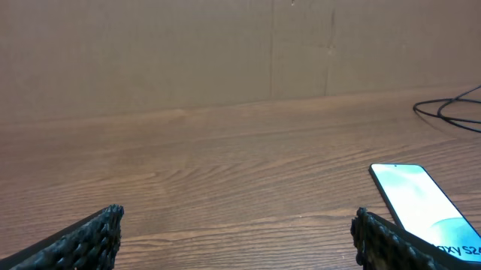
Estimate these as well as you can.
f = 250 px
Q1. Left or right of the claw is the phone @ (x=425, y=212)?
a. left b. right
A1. b

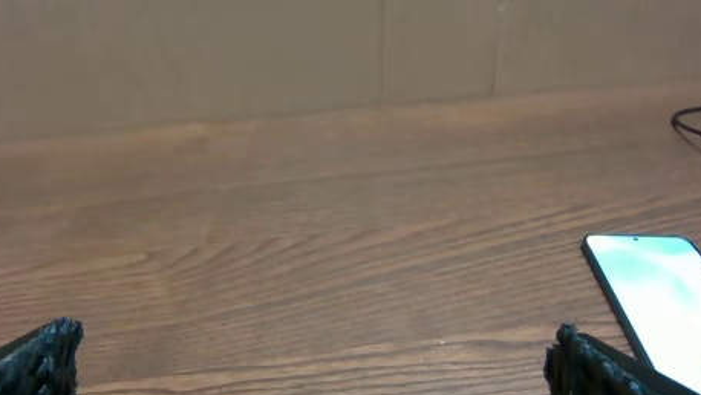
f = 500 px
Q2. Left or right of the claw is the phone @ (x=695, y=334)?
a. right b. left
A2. a

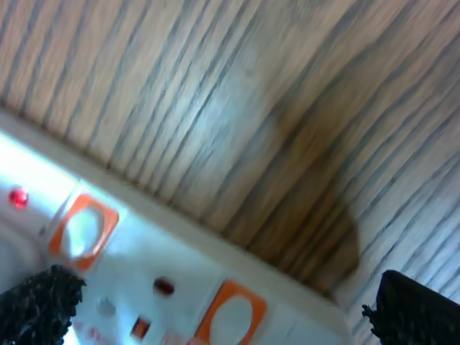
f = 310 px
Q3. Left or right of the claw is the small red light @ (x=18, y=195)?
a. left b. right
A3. a

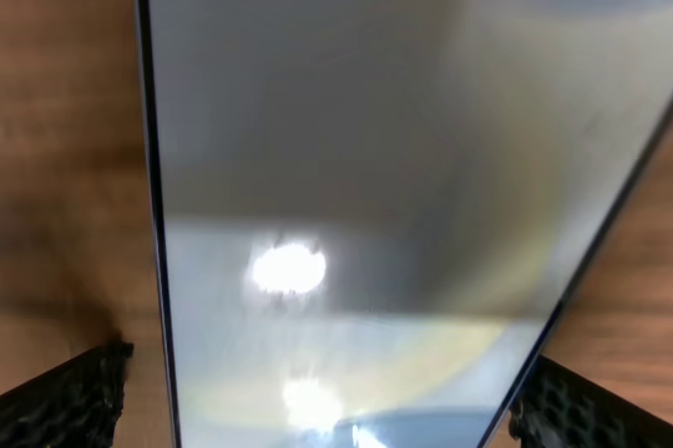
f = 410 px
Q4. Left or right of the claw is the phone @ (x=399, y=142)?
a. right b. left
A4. a

